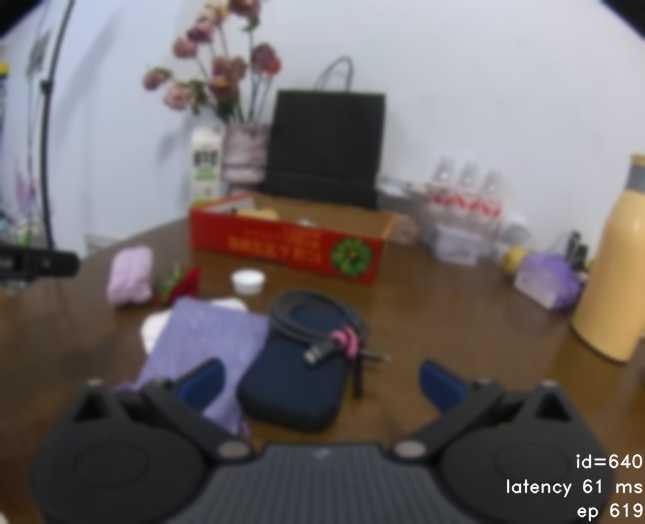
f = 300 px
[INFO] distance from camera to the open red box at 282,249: 17.3 inches
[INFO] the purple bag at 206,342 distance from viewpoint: 9.5 inches
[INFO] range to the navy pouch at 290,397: 7.4 inches
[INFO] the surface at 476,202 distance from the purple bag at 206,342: 25.0 inches
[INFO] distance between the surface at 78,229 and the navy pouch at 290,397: 56.6 inches
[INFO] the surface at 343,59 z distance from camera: 22.8 inches
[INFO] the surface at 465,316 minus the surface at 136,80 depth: -12.9 inches
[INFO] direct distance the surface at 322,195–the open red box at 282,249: 9.6 inches
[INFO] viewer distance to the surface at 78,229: 40.2 inches
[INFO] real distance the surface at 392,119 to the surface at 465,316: 20.1 inches
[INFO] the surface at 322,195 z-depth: 24.7 inches
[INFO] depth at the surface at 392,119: 24.5 inches
